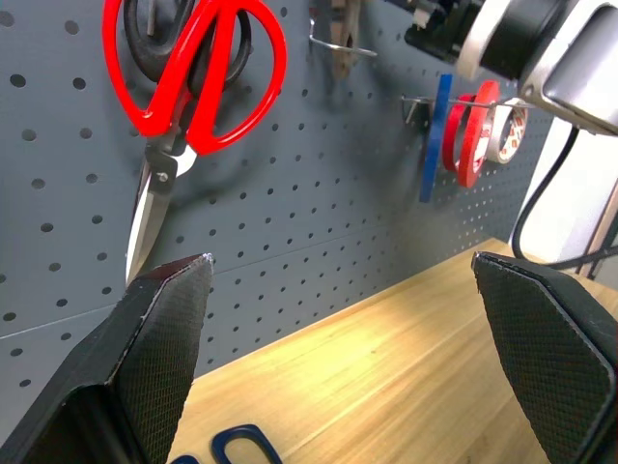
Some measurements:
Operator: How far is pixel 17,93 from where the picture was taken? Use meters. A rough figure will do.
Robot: 0.18 m
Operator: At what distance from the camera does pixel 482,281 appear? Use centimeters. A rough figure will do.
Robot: 10 cm
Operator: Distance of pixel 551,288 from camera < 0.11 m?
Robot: yes
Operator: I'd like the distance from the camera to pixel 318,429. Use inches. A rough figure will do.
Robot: 12 in
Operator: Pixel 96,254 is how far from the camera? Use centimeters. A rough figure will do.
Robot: 23 cm
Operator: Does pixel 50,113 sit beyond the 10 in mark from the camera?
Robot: no
